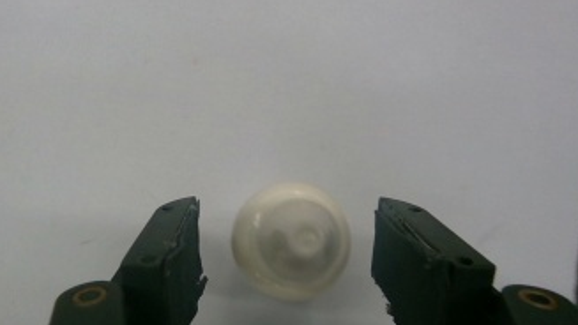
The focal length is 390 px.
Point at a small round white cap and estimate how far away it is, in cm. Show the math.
Location: (292, 235)
Edges: (232, 241), (349, 241)
Size in pixels = 349 - 232 = 117 px
Real size: about 4.5 cm
Distance from the camera = focal length * real size / size in pixels = 390 * 4.5 / 117 = 15.0 cm
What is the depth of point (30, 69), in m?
0.157
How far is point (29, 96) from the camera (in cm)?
15.6
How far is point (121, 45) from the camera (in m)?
0.158
